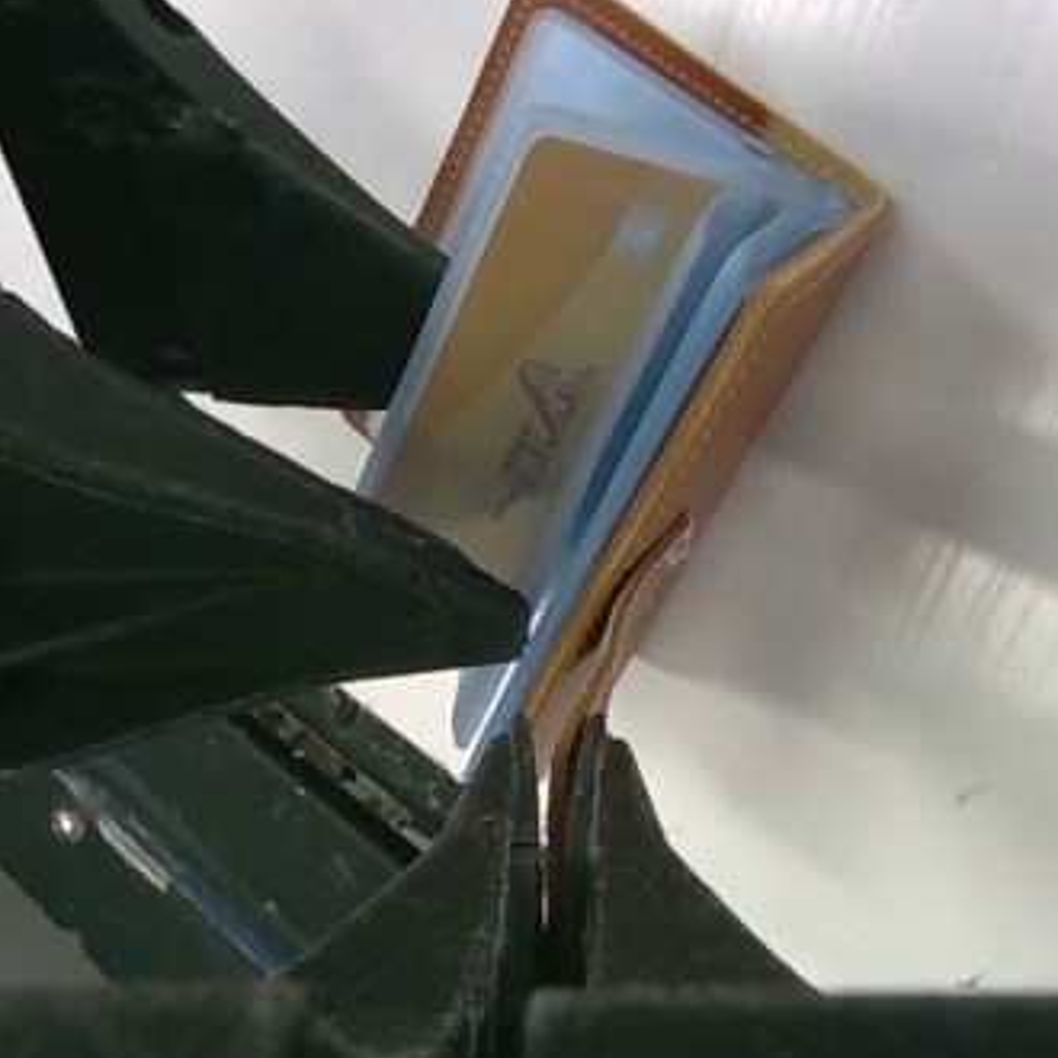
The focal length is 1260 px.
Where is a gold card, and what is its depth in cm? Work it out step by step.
Pixel: (565, 293)
Endpoints: (457, 311), (615, 382)
Span in the image = sqrt((615 - 457)**2 + (382 - 311)**2) = 173 px
Actual span ~ 2.3 cm
Distance from the camera = focal length * actual span / span in the image = 1260 * 2.3 / 173 = 16.8 cm
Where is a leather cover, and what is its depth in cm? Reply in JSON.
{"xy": [758, 331], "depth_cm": 15.0}
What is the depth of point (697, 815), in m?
0.255
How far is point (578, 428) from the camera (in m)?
0.167
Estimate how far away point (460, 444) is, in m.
0.171
